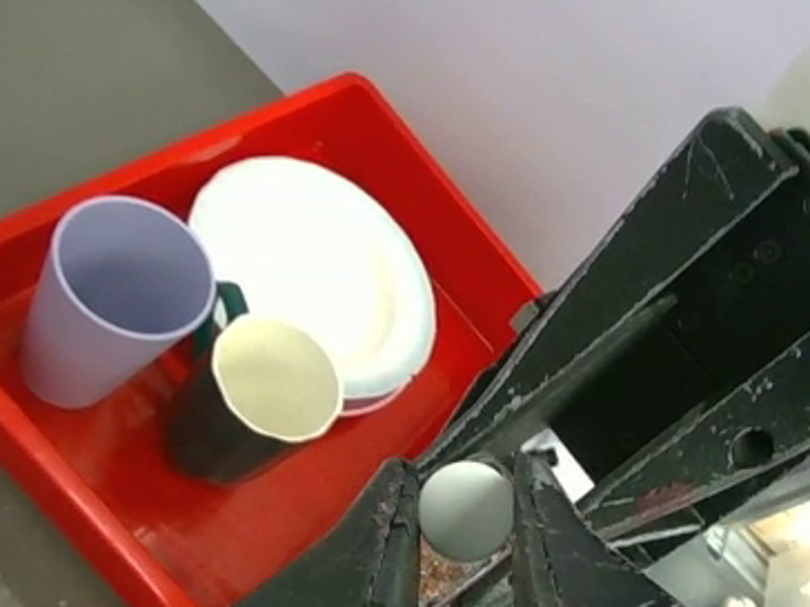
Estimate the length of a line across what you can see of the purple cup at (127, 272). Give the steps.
Actual span ≈ 11.9 cm
Endpoints: (22, 351), (188, 227)
Span in pixels = sqrt((188 - 22)^2 + (351 - 227)^2) = 207 px
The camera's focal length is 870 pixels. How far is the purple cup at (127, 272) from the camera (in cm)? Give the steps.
Depth = focal length * actual span / span in pixels = 870 * 11.9 / 207 = 50.0 cm
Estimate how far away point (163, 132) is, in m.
0.688
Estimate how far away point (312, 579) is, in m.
0.093
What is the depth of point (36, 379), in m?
0.515
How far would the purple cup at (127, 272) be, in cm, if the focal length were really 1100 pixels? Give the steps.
Depth = focal length * actual span / span in pixels = 1100 * 11.9 / 207 = 63.2 cm
